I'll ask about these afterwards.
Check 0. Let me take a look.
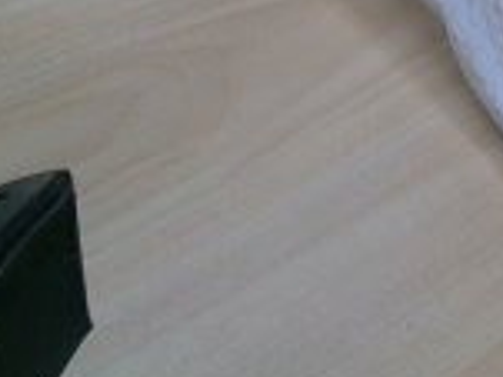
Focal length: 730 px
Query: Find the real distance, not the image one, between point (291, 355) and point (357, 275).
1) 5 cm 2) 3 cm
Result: 2
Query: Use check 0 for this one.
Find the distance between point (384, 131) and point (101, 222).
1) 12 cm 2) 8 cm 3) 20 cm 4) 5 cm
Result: 2
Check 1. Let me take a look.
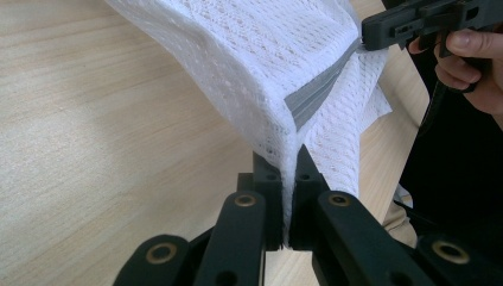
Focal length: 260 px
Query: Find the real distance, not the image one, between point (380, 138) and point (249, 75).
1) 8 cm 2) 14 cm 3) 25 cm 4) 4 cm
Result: 3
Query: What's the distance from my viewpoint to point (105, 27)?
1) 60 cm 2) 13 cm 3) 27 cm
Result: 2
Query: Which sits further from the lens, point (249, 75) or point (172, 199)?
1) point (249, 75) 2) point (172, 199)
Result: 2
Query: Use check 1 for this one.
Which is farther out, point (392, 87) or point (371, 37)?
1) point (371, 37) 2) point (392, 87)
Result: 2
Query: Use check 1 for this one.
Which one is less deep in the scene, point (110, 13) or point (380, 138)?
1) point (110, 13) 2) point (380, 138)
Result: 1
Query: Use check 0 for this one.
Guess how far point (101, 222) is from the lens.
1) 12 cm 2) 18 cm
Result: 2
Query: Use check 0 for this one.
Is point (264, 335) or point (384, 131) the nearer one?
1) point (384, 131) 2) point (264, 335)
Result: 2
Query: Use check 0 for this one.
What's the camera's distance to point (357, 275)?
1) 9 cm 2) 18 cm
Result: 2
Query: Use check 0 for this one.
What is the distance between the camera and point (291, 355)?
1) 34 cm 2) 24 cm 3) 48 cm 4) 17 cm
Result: 4
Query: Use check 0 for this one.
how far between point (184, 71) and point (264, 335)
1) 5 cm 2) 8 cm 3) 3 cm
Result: 2
